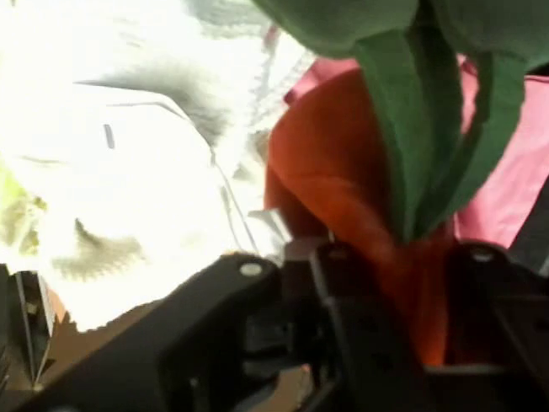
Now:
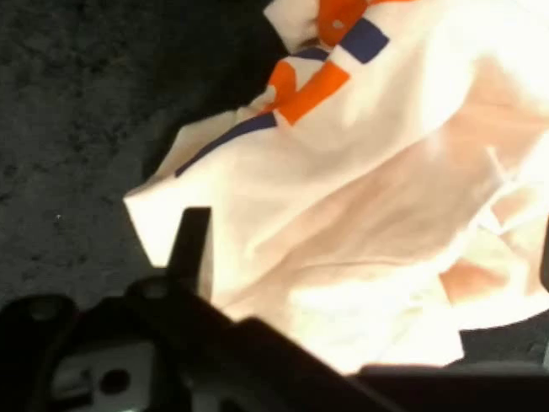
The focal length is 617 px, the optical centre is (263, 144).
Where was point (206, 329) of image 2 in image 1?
on the gripper
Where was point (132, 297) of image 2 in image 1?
on the gripper
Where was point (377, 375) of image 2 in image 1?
on the gripper
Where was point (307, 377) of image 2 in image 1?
on the gripper
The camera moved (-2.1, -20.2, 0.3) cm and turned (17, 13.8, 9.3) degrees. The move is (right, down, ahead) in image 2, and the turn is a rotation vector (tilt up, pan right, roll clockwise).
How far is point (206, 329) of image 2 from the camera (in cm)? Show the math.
Same point in image 1: it moves with the camera, so can't triangulate
Depth ≈ 9.7 cm
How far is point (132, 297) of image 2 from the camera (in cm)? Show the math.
Same point in image 1: it moves with the camera, so can't triangulate
Depth ≈ 11.2 cm
